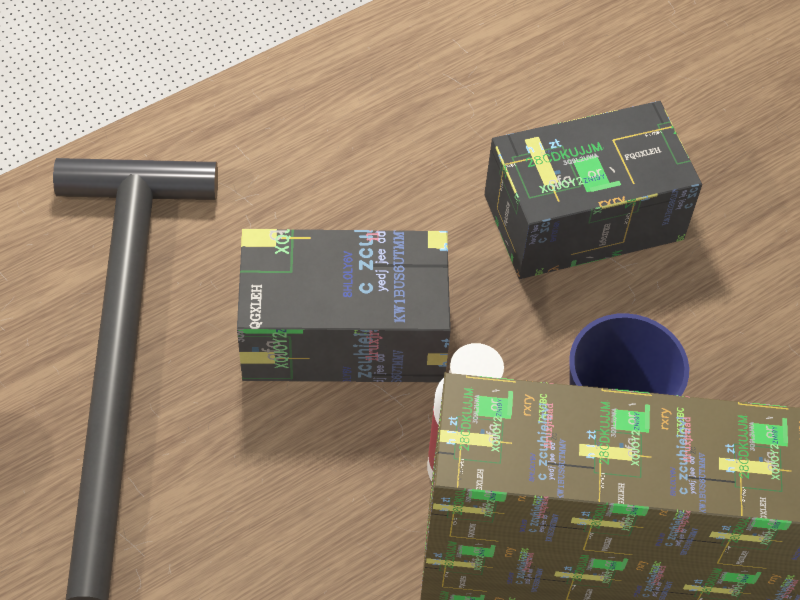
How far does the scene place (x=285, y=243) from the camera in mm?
980

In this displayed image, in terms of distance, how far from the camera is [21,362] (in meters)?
1.00

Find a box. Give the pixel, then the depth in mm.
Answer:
(590, 189), 1012 mm

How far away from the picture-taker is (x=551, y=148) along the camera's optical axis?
1.03m

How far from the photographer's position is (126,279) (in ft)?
3.31

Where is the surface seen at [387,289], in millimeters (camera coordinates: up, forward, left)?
(7, 964, 8)

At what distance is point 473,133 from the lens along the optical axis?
111.8 centimetres

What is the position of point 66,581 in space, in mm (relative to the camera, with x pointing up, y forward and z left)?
(-169, 924, 200)

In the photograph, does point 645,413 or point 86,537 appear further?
point 86,537

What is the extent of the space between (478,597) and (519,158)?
0.29 m

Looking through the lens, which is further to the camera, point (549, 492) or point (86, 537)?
point (86, 537)

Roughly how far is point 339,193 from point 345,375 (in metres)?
0.15

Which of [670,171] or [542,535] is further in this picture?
[670,171]

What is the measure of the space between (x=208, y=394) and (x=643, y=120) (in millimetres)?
345

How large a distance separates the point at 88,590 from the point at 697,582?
1.142 ft

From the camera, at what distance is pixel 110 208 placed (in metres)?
1.07

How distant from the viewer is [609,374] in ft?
3.23

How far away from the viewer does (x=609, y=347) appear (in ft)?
3.15
